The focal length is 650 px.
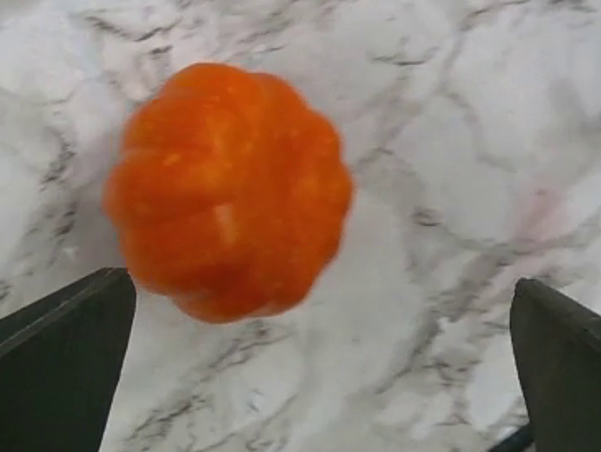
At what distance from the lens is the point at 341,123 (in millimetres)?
269

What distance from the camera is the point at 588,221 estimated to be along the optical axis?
0.328 metres

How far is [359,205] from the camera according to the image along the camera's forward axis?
0.276 metres

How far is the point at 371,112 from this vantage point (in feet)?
0.899

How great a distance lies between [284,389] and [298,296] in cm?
7.9

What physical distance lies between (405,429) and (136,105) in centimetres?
18.3

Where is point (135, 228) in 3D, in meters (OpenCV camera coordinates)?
(-0.048, 0.001, 0.192)

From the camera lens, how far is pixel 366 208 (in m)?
0.277

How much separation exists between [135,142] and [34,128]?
0.052 metres

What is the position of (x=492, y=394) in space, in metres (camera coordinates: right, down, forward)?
(0.094, 0.083, 0.314)

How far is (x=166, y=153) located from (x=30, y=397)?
93 millimetres

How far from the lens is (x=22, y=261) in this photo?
229mm

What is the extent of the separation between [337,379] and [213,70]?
5.69 inches

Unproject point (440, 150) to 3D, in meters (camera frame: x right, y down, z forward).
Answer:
(0.063, -0.034, 0.289)

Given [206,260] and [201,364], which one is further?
[201,364]

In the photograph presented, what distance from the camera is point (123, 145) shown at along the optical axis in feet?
0.664

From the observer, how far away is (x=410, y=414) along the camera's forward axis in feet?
0.975

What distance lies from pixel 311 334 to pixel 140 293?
0.239 feet

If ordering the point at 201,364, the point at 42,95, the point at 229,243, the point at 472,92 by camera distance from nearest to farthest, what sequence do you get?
the point at 229,243
the point at 42,95
the point at 201,364
the point at 472,92

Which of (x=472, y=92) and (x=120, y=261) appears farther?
(x=472, y=92)

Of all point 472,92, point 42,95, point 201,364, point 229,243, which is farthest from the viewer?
point 472,92

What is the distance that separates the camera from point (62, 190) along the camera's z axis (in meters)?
0.232

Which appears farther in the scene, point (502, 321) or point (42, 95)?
point (502, 321)
